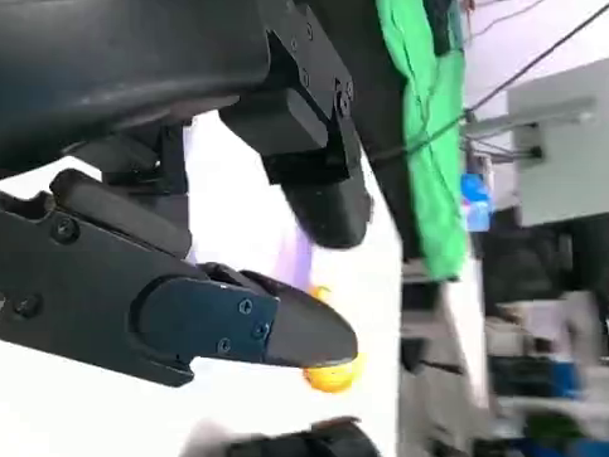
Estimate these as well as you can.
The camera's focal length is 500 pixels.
The nearer to the camera, of the bread at <330, 377> and pixel <383, 91>, is the bread at <330, 377>.
Looking through the camera, pixel <441, 154> is about 34.1in away.
Pixel <511, 91> appears at a camera distance of 57.2in.
From the lens, pixel <551, 394> is about 174.2in away.
The distance between the lens and pixel <283, 384> is 17.2in.
From where the picture was taken, pixel <559, 168> is about 47.6in away.
Relative to the camera, pixel <424, 224> sits at a depth of 33.1in.
The distance from the bread at <330, 377> to pixel <511, 91> is 49.1in.
